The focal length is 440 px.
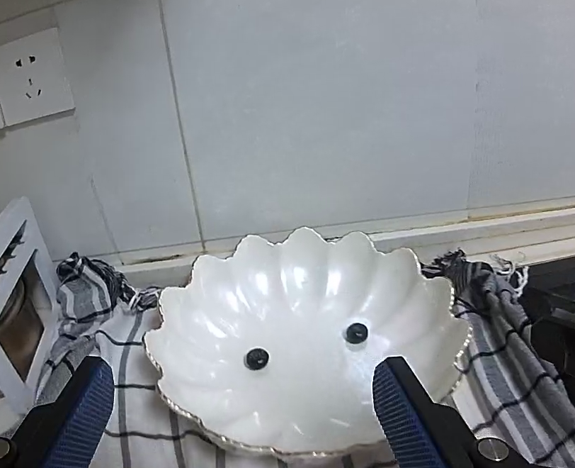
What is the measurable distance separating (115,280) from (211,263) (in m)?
0.124

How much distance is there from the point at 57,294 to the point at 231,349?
0.218 metres

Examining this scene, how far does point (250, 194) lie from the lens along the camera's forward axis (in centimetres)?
48.6

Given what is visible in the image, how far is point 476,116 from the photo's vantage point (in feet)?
1.548

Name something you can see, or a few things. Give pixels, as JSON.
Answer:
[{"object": "white flat-sided toaster-like appliance", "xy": [4, 306]}]

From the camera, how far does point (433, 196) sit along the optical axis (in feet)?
1.706

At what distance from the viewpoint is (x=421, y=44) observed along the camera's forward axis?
421mm

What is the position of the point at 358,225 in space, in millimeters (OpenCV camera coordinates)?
(87, -11, 526)

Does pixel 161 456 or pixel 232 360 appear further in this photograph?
pixel 232 360

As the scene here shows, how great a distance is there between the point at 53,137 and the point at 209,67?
18.5cm

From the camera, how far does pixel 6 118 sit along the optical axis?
1.268 feet

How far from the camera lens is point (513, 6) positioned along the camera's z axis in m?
0.405

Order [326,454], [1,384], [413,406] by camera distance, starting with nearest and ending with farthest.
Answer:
[413,406] < [326,454] < [1,384]

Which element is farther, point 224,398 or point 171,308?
point 171,308

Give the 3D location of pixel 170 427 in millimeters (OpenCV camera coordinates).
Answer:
(-102, 173, 352)

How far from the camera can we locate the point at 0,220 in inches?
14.10

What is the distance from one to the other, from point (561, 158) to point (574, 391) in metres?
0.350

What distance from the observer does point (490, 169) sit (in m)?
0.511
